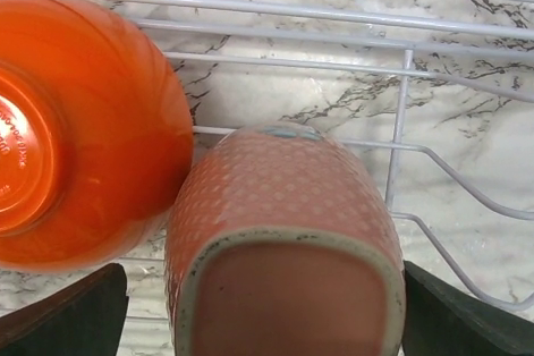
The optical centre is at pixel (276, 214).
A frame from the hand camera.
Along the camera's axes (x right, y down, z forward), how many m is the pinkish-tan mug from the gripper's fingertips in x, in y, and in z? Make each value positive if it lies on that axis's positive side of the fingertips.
(0.008, -0.005, -0.055)

